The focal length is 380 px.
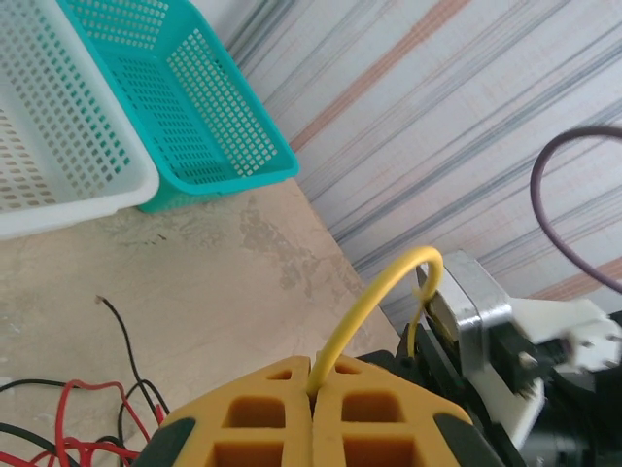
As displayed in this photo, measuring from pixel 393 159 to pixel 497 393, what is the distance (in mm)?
622

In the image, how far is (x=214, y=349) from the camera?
43.9 cm

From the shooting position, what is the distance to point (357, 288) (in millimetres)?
735

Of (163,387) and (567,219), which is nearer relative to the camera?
(163,387)

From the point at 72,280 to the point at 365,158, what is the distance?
1.872ft

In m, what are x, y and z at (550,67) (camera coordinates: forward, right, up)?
(0.601, 0.390, 0.262)

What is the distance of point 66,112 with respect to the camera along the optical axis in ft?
1.274

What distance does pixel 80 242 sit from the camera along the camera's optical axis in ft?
1.276

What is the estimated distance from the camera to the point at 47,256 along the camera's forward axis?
35.9 centimetres

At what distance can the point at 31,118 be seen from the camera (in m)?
0.402

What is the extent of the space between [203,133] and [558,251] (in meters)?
0.645

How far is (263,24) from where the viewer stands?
788 mm

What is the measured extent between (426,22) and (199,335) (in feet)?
2.079

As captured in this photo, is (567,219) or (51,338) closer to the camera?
(51,338)

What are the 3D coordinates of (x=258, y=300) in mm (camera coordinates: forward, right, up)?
(530, -69, -96)

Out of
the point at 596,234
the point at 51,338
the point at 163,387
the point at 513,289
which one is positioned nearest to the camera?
the point at 51,338

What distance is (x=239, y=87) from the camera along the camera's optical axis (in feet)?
1.986
